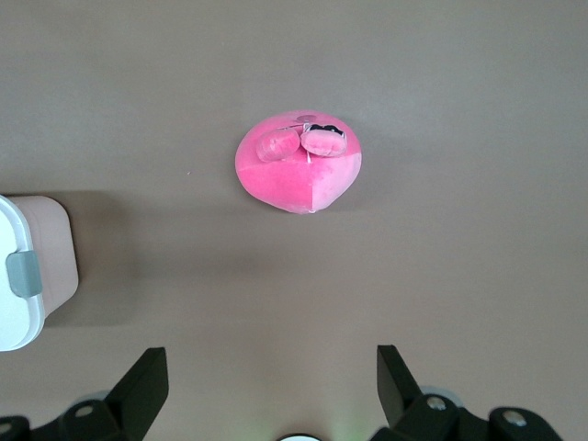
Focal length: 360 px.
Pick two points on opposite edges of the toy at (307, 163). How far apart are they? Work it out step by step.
Physical size: about 16.4 cm
Endpoints: (247, 133), (349, 185)
Apparent size = sqrt((349 - 247)^2 + (185 - 133)^2) = 114 px
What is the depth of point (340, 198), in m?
0.614
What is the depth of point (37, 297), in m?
0.507
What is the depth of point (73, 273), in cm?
62.6
